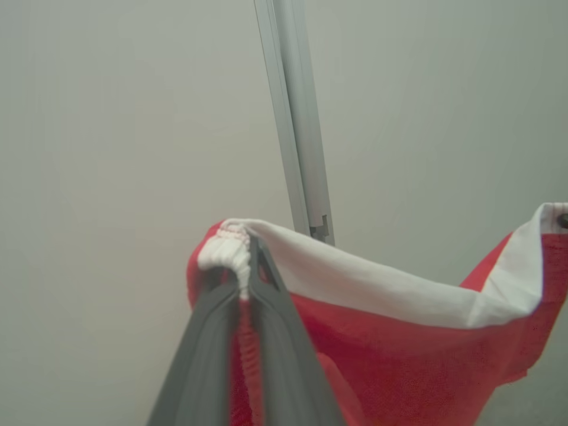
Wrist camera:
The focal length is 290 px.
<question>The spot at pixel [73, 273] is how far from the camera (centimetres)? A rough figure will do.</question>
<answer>Approximately 28cm.</answer>
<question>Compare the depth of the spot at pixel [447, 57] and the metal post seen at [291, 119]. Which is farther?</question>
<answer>The spot at pixel [447, 57].</answer>
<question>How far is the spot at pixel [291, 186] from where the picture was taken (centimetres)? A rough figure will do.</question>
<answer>Looks like 43cm.</answer>
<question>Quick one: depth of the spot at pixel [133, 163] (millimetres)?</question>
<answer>It's about 309mm away.</answer>
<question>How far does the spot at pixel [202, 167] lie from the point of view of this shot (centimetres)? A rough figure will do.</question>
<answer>35cm from the camera.</answer>
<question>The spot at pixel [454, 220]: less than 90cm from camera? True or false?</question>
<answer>true</answer>
